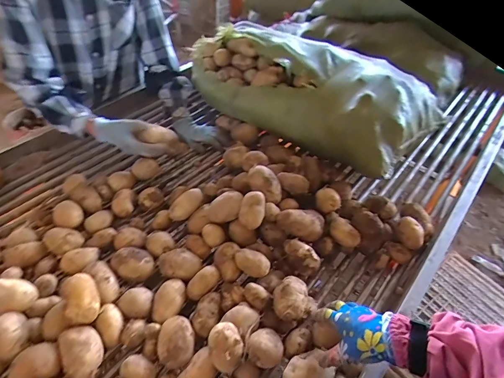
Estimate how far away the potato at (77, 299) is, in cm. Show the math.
Edge pixels: (80, 272), (80, 324)
Actual span: about 9.1 cm
Span in the image = 324 - 272 = 52 px
Focal length: about 330 px
Depth = focal length * actual span / span in the image = 330 * 9.1 / 52 = 57.8 cm
